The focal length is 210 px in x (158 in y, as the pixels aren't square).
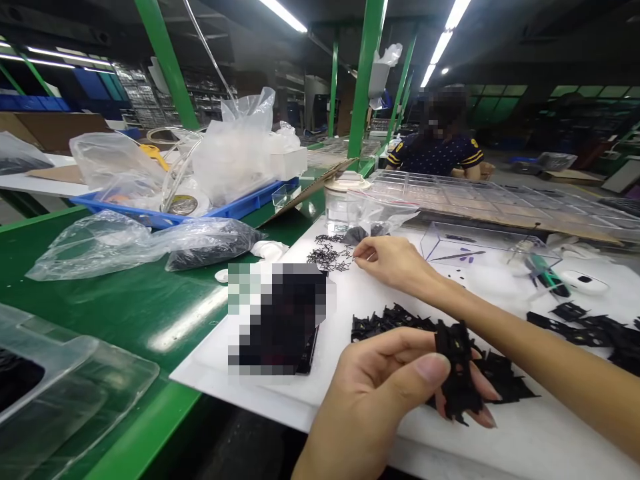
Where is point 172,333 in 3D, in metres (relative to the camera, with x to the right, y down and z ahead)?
(-0.186, 0.156, 0.275)

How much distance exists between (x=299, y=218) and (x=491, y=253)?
481 mm

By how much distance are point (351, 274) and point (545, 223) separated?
0.385m

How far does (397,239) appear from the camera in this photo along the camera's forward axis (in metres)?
0.268

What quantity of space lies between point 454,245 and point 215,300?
430 mm

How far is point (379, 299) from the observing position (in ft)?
0.917

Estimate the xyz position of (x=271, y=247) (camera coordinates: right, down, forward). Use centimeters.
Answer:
(-9.1, 1.8, 40.8)

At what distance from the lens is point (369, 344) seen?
15.1 cm

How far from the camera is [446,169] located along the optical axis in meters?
1.103

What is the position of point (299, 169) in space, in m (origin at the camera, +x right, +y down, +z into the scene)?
(-0.071, -0.325, 0.741)

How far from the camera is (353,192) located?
0.342 meters

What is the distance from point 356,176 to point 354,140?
348mm

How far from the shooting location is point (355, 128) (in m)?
0.644

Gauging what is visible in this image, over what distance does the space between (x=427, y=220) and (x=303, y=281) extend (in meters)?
0.369

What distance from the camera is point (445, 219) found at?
0.480m

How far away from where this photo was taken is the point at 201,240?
35.9 cm

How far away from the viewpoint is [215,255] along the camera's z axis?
14.46 inches
